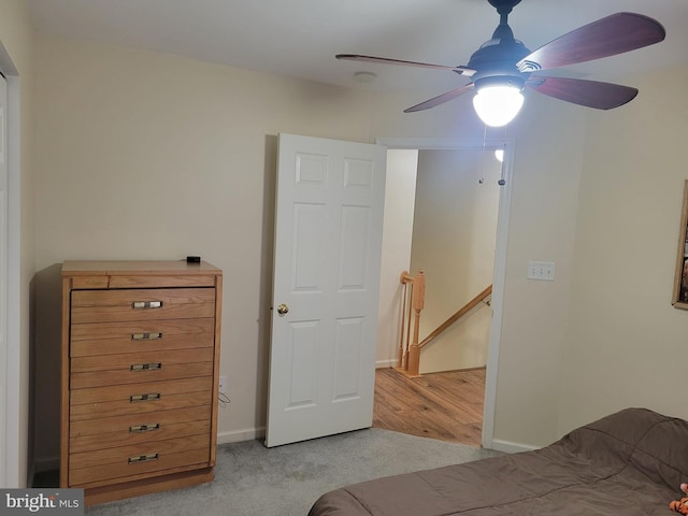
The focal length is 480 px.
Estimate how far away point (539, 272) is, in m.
2.98
